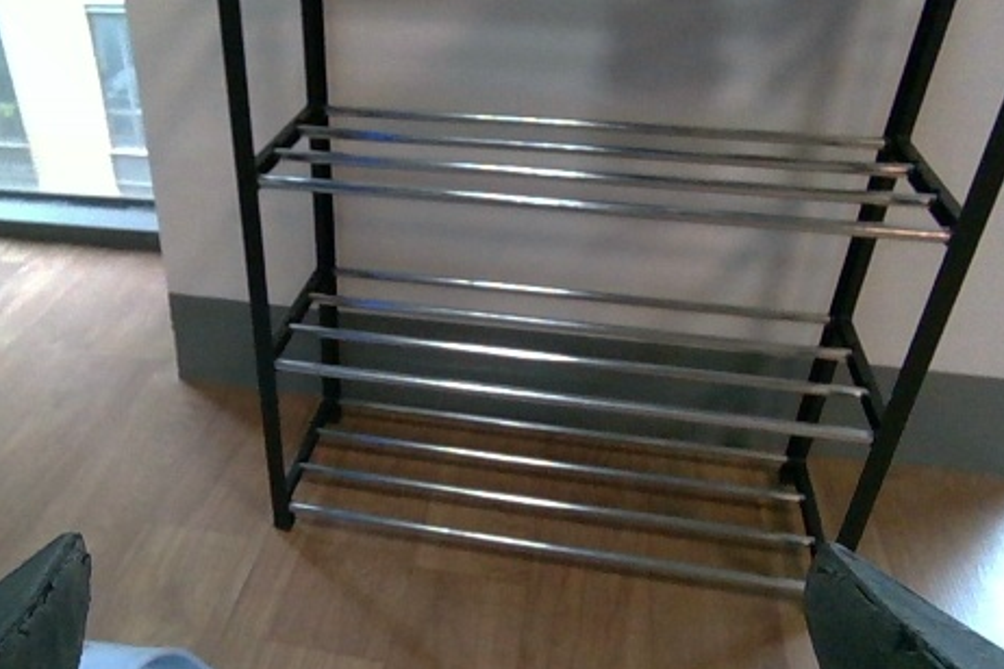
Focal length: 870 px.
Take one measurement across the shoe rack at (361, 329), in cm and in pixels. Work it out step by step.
Physical span ≈ 49.4 cm
Edges: (242, 217), (987, 217)
Span in pixels = 987 - 242 = 745 px
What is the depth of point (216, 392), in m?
1.046
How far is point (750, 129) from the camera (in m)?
0.728
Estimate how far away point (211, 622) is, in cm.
75.4
